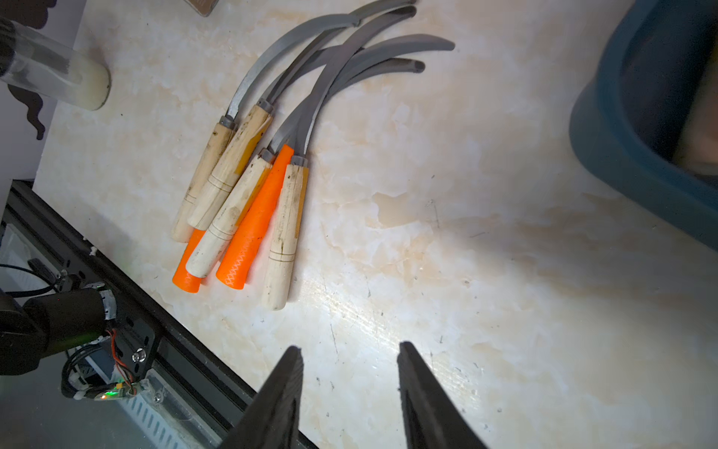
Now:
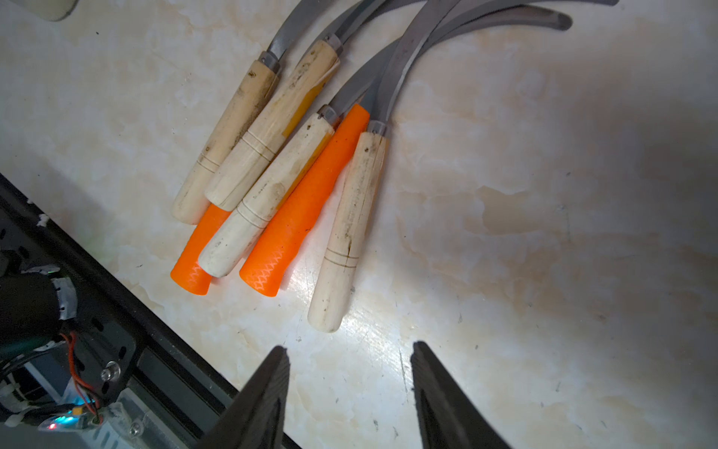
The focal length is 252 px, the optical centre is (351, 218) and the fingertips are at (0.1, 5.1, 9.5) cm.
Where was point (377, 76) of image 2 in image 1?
[297, 123]
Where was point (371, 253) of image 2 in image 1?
[305, 250]
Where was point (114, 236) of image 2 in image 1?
[139, 257]
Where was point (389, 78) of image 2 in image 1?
[304, 123]
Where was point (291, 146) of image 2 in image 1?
[241, 180]
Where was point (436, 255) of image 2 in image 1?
[349, 247]
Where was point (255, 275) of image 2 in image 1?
[225, 274]
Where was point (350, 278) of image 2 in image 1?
[287, 270]
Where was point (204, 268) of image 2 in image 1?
[190, 272]
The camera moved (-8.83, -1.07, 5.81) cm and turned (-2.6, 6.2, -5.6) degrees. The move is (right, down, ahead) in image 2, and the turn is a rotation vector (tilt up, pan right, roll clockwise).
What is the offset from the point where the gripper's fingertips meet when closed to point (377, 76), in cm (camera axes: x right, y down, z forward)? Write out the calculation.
In image 1: (297, 123)
Lens distortion: small
Without the rotation = (297, 123) rotated by (2.6, -6.2, 5.6) degrees = (277, 100)
Disparity in x = 277 - 377 = -100 px
Pixels from centre = 277 - 351 = -74 px
Depth = (focal length * move right - pixels from centre * move ahead) / disparity = (252 * (-8.83) - (-74) * 5.81) / (-100) = (-2225.16 - (-429.94)) / (-100) = -1795.22 / (-100) = 18.0 cm
Right of the camera: about 1.9 cm
Down from the camera: about -9.4 cm
From the fingertips = (right, down, depth) - fingertips = (1.9, -9.4, 18.0) - (0.1, 5.1, 9.5) = (1.8, -14.5, 8.5) cm
Is that point where the fingertips would close? no
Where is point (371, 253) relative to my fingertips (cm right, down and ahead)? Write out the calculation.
In image 1: (305, 250)
Lens distortion: small
Without the rotation = (305, 250) rotated by (2.6, -6.2, 5.6) degrees = (274, 233)
Disparity in x = 274 - 371 = -97 px
Pixels from centre = 274 - 351 = -77 px
Depth = (focal length * move right - pixels from centre * move ahead) / disparity = (252 * (-8.83) - (-77) * 5.81) / (-97) = (-2225.16 - (-447.37)) / (-97) = -1777.79 / (-97) = 18.3 cm
Right of the camera: about 1.5 cm
Down from the camera: about 2.4 cm
From the fingertips = (right, down, depth) - fingertips = (1.5, 2.4, 18.3) - (0.1, 5.1, 9.5) = (1.4, -2.7, 8.8) cm
Is that point where the fingertips would close? no
